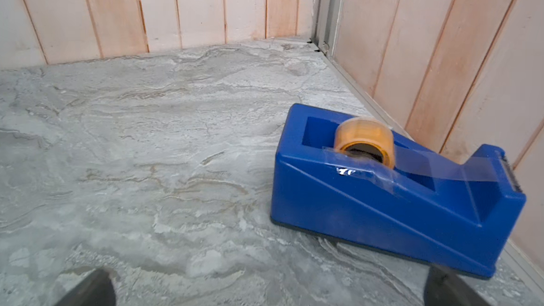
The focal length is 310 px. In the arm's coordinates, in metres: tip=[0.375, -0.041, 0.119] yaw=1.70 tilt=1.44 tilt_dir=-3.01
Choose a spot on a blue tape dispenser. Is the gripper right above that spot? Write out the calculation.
Blue tape dispenser: pixel (396, 202)
Where the gripper would land: below the image
Error right in the image ≈ 0.085 m
Error up in the image ≈ 0.078 m
Image right, in the arm's axes = (cos(yaw), sin(yaw)) = (cos(1.70), sin(1.70)) = (-0.129, 0.992)
Image up, in the arm's axes = (-sin(yaw), cos(yaw)) = (-0.992, -0.129)
Move = error right × image right + error up × image up = 0.085 × (-0.129, 0.992) + 0.078 × (-0.992, -0.129) = (-0.088, 0.074) m
Target = tip + move = (0.375, -0.041) + (-0.088, 0.074) = (0.287, 0.033) m
Length of the move = √((-0.088)² + 0.074²) = 0.115 m
Lined up (within 0.02 m)? 0.115 ≥ 0.02, so no
